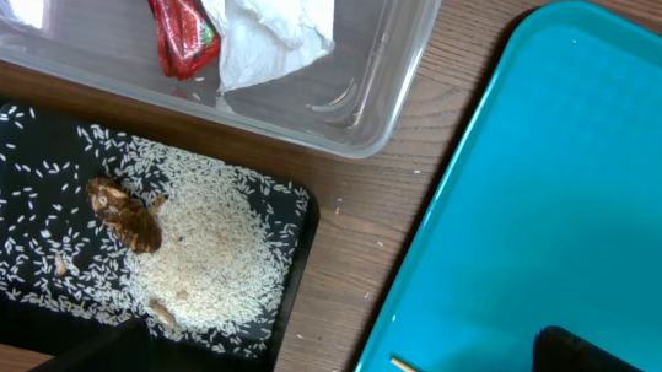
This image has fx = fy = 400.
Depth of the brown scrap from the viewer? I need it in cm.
The distance from the camera to the brown scrap is 30.5 centimeters.
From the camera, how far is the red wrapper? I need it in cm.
The camera sees the red wrapper at a depth of 27.2 centimeters.
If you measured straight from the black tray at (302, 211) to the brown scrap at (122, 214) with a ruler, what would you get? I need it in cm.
distance from the black tray to the brown scrap is roughly 13.9 centimeters
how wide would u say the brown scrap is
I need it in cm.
The brown scrap has a width of 2.8 centimeters.
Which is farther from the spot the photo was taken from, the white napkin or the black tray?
Between the black tray and the white napkin, the one that lies farther from the camera is the black tray.
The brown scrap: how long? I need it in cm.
End to end, the brown scrap spans about 7.3 centimeters.
